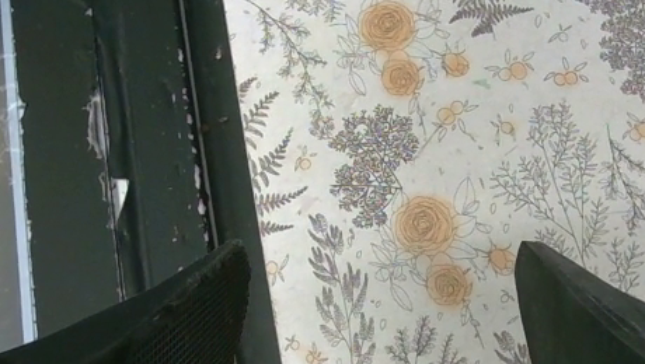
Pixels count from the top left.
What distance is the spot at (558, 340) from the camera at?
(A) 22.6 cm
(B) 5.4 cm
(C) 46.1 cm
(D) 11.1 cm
(D)
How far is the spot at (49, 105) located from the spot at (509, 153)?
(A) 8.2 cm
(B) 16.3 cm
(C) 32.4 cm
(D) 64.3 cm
(C)
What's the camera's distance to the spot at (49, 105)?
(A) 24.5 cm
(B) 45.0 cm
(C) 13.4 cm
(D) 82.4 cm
(B)
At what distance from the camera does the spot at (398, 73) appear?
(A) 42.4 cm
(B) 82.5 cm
(A)
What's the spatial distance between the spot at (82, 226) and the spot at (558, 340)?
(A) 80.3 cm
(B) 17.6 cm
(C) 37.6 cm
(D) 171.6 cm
(C)
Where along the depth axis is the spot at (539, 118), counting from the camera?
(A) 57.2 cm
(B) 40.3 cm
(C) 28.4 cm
(B)
